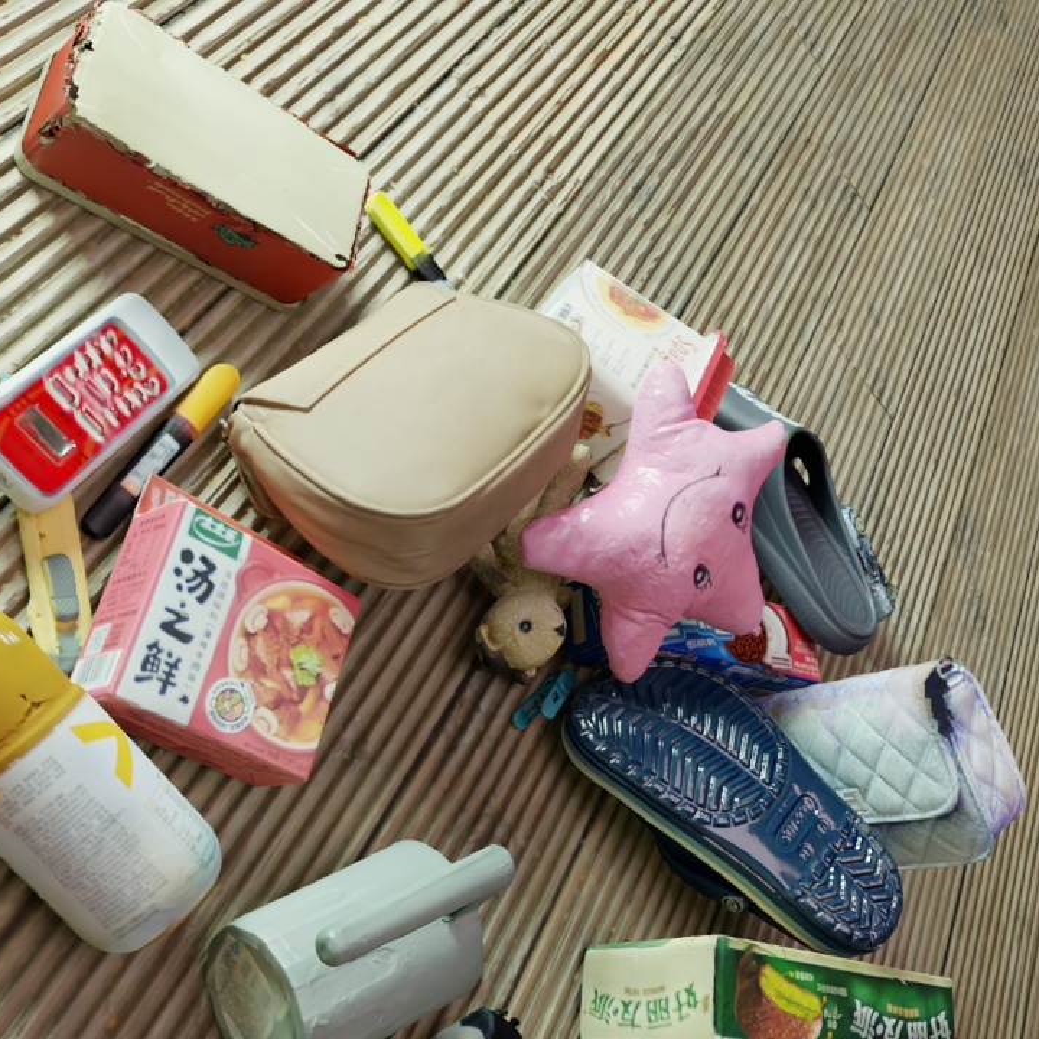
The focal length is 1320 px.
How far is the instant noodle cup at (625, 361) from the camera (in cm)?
88.9
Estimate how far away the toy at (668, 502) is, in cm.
81.5
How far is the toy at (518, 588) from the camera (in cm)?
81.4
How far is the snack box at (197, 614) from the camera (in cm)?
65.1
